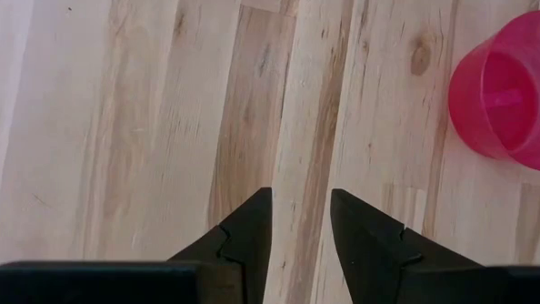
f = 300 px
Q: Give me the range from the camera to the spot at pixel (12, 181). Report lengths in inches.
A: 7.7 in
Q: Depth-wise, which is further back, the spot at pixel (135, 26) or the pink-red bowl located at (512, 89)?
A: the pink-red bowl located at (512, 89)
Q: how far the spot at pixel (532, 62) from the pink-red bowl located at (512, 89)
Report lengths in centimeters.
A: 2.8 cm
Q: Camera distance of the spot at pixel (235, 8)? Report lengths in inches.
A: 8.7 in
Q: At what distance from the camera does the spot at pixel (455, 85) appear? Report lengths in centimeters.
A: 23.5 cm
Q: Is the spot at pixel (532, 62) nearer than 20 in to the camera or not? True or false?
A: true
